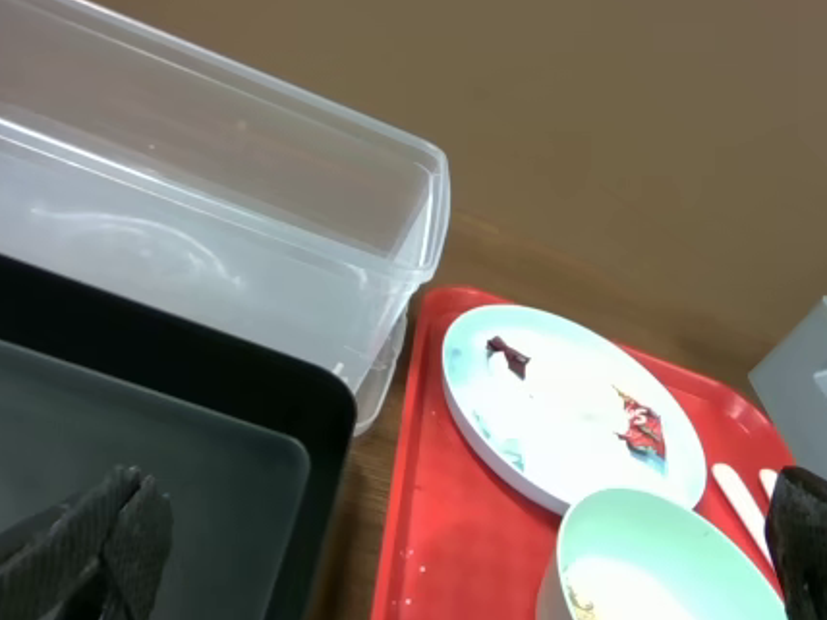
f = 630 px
Sideways distance, fingertips to the red tray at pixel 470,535? Right: 0.001 m.
Does the plate at pixel 572,422 lie left or right of the jaws? Right.
How far ahead, along the approach direction, is the red tray from the gripper fingers? 0.147 m.
How far is the plate at pixel 572,422 in front of your fingers, counting only the gripper's forward direction? 0.244 m.
